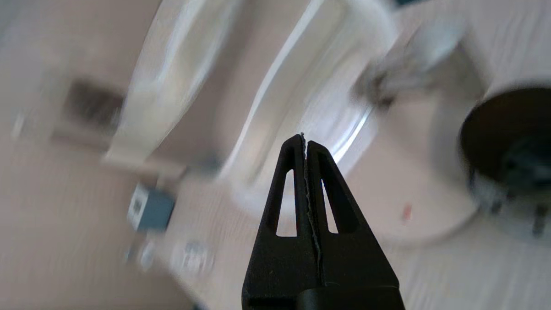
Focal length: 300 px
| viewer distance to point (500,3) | 0.390 metres. |
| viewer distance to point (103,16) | 1.057 metres. |
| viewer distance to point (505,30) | 0.376 metres. |
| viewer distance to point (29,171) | 0.937 metres. |
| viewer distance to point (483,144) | 0.218 metres. |
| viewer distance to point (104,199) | 1.074 metres. |
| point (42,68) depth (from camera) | 0.952 metres. |
